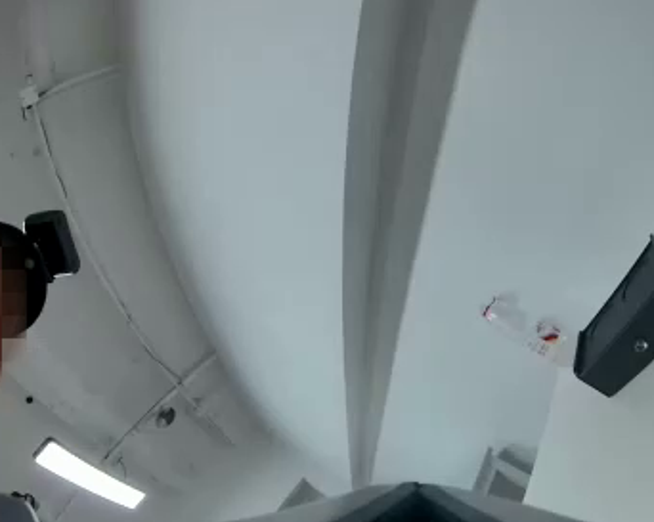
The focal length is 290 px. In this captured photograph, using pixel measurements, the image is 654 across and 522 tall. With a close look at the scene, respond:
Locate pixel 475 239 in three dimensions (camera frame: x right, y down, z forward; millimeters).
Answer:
(381, -71, 709)

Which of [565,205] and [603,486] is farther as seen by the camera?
[565,205]

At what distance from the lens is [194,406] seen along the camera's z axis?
267.0cm

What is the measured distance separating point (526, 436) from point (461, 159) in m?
1.026

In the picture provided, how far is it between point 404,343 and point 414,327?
107 millimetres

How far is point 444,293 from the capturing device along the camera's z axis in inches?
33.24

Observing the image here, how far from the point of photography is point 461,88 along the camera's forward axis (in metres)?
0.597

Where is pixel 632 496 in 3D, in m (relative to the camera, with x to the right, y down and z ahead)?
(0.330, 0.248, 0.129)

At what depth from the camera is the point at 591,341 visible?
13.49 inches

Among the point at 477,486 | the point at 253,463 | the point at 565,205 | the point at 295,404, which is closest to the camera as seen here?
the point at 565,205

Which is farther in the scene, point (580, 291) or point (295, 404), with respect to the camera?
point (295, 404)

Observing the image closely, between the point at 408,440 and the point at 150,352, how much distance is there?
2.067 meters

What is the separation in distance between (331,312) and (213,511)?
3471 millimetres

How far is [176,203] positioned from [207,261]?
354 mm

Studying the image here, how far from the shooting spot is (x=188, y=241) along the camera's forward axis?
1782 millimetres

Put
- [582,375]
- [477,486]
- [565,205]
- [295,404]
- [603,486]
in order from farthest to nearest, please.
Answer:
[295,404], [477,486], [565,205], [582,375], [603,486]

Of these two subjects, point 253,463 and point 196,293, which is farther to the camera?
point 253,463

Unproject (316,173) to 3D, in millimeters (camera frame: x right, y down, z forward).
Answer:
(-32, -232, 806)

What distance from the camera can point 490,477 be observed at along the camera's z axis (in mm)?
850

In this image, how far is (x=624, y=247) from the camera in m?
0.432

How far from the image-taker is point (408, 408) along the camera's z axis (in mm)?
1243

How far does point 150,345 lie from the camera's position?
2.221 meters

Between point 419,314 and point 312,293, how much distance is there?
0.393 metres
